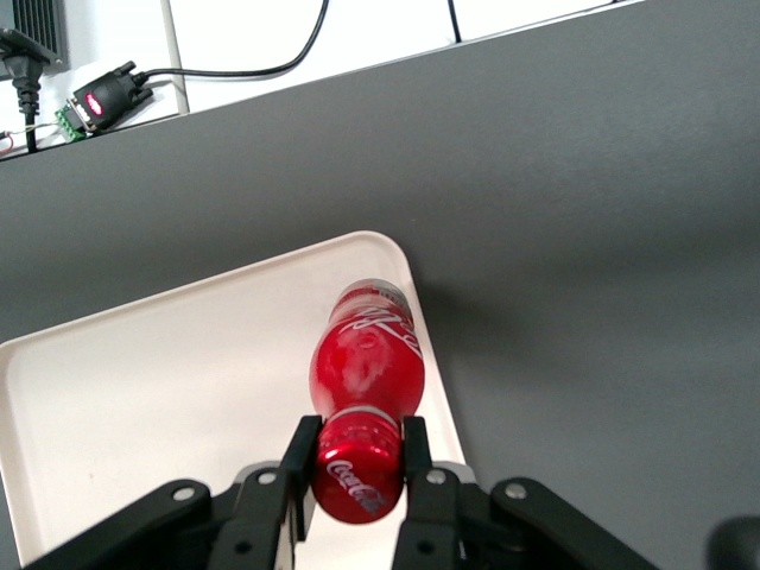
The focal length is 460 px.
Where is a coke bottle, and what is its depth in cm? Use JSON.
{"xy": [366, 369], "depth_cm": 16.6}
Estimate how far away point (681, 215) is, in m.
0.330
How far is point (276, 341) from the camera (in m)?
0.362
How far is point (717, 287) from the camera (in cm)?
32.6
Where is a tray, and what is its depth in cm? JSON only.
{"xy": [156, 379], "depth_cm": 37.1}
